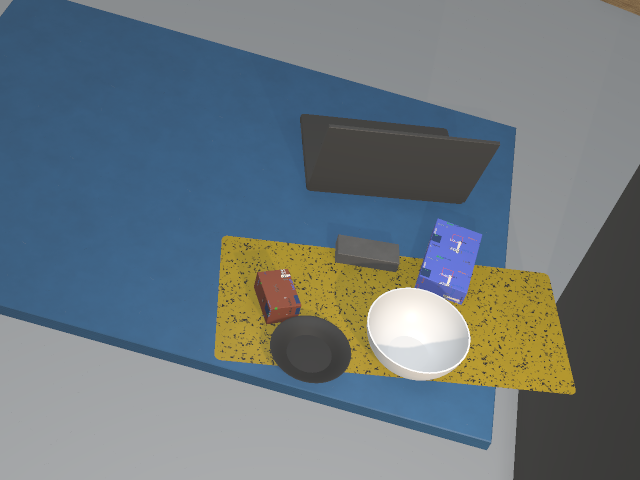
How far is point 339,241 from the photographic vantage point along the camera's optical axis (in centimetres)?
190.5

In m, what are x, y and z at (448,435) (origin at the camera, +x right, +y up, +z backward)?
(0.225, -0.342, -1.705)

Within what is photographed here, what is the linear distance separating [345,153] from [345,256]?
0.203 m

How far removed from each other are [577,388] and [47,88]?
4.570ft

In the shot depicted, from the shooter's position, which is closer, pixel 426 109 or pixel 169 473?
pixel 426 109

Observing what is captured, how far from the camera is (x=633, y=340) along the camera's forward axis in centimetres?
204.2

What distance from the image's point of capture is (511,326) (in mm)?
1883

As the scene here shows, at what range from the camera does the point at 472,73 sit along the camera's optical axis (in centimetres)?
387.4

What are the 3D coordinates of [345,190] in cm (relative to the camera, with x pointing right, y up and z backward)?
(5.3, 10.3, -202.6)

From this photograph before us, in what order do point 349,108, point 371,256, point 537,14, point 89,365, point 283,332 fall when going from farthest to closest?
point 537,14 → point 89,365 → point 349,108 → point 371,256 → point 283,332

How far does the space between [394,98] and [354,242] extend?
1.698 feet

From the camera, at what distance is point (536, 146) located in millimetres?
3643

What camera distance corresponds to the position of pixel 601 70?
4.071 metres

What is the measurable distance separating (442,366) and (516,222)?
167.1 cm

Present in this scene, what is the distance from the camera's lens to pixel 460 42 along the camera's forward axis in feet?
13.135

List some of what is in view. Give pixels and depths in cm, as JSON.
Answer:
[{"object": "plate", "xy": [310, 349], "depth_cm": 174.6}, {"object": "box", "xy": [277, 295], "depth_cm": 176.1}]

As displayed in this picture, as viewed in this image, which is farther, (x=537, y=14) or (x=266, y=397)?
(x=537, y=14)

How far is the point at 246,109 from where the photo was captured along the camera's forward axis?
7.079 feet
